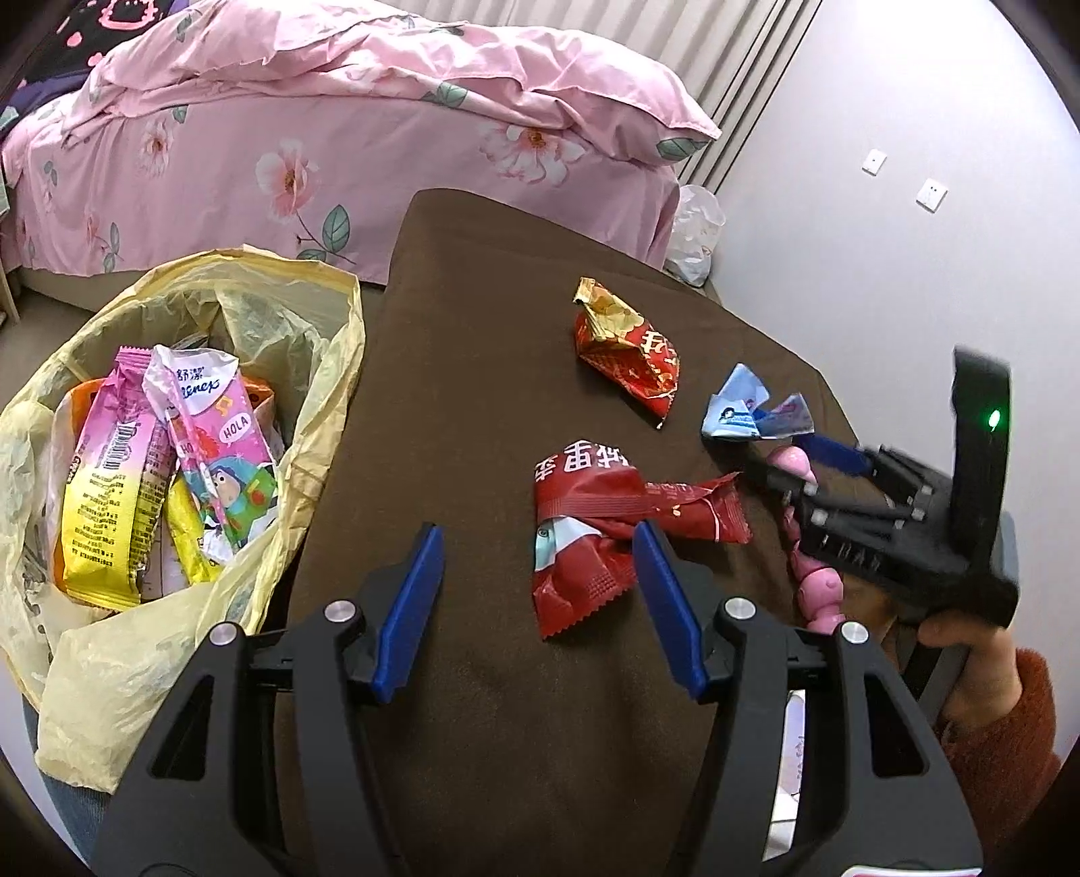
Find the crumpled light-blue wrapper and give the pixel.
(x=749, y=412)
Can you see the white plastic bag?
Yes.
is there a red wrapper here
Yes.
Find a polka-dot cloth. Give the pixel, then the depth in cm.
I can't find the polka-dot cloth in this picture.
